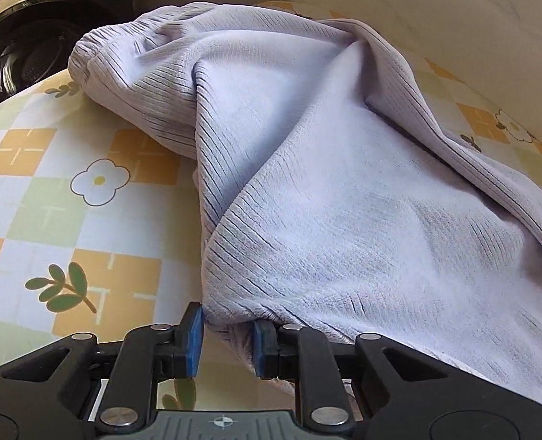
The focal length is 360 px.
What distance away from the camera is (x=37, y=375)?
6.8 centimetres

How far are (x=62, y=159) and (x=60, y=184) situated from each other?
25 mm

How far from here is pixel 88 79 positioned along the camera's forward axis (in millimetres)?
235

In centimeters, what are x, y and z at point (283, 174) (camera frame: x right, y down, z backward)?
(0.6, -2.1, -16.5)

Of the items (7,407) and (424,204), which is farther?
(424,204)

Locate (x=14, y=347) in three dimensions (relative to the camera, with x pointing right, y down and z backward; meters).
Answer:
(-0.137, 0.070, -0.147)

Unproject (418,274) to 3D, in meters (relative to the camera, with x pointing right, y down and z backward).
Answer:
(0.078, 0.028, -0.175)

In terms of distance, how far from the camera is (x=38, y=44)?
61.7cm

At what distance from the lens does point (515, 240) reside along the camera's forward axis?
200 mm

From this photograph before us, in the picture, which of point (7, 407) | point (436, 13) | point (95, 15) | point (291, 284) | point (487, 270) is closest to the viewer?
point (7, 407)

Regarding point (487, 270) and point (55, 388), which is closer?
point (55, 388)

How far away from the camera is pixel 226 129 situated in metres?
0.18

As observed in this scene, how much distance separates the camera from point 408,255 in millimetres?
179

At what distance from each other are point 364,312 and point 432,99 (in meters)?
0.28

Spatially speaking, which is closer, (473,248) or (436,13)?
(473,248)

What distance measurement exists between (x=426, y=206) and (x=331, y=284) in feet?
0.30

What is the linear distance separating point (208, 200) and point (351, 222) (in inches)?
2.80

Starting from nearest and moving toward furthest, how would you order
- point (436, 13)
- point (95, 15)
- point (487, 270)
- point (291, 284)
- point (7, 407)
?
1. point (7, 407)
2. point (291, 284)
3. point (487, 270)
4. point (436, 13)
5. point (95, 15)

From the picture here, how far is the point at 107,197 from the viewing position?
0.700 ft

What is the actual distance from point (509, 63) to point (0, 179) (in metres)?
0.52

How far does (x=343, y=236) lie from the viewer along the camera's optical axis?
0.17 m

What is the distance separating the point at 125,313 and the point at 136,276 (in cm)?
2.3

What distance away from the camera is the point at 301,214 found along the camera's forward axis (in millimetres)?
161
